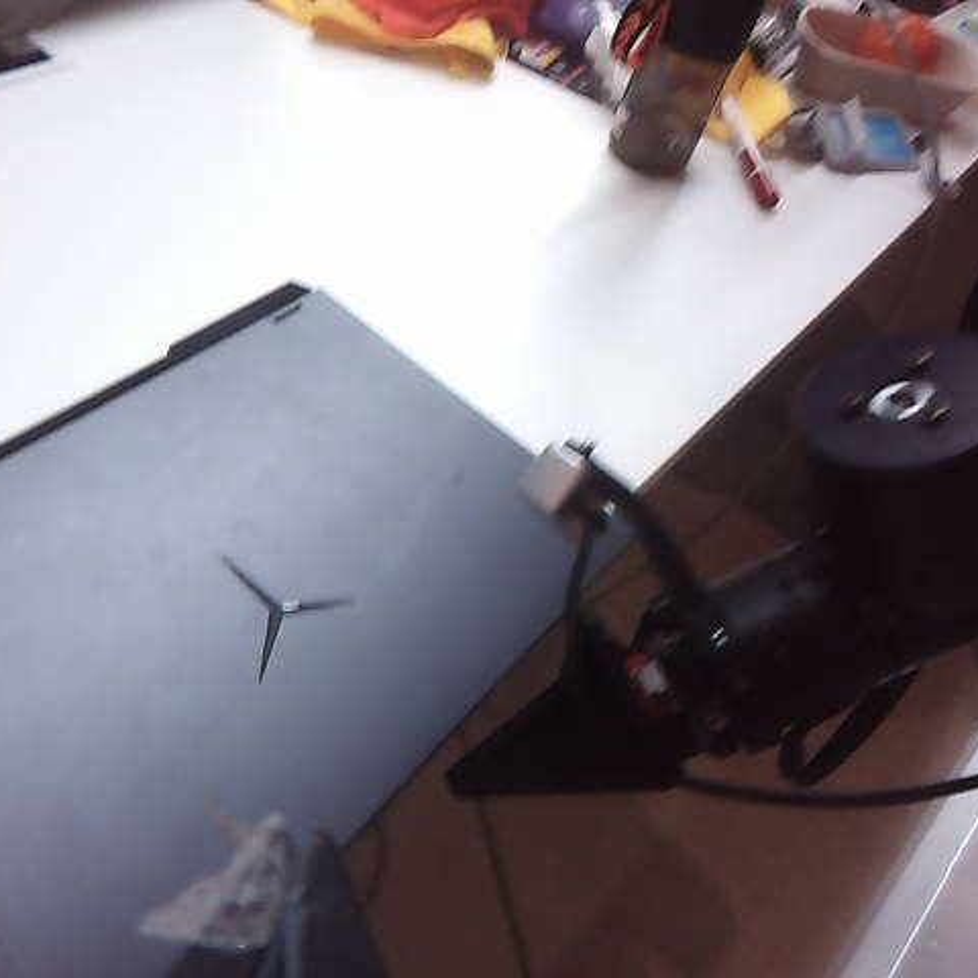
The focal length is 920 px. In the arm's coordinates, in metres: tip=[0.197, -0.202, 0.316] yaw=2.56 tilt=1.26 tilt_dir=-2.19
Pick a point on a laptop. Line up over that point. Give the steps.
Laptop: pixel (229, 589)
Spot straight below the gripper: below the picture
Offset right in the picture ≈ -0.036 m
Offset up in the picture ≈ 0.225 m
Picture right, in the arm's axes = (cos(yaw), sin(yaw)) = (cos(2.56), sin(2.56)) = (-0.836, 0.549)
Picture up, in the arm's axes = (-sin(yaw), cos(yaw)) = (-0.549, -0.836)
Move = offset right × picture right + offset up × picture up = -0.036 × (-0.836, 0.549) + 0.225 × (-0.549, -0.836) = (-0.093, -0.208) m
New position = tip + move = (0.197, -0.202) + (-0.093, -0.208) = (0.104, -0.410) m
Distance to move = √((-0.093)² + (-0.208)²) = 0.228 m
Lined up before moving (within 0.02 m)? 0.228 ≥ 0.02, so no
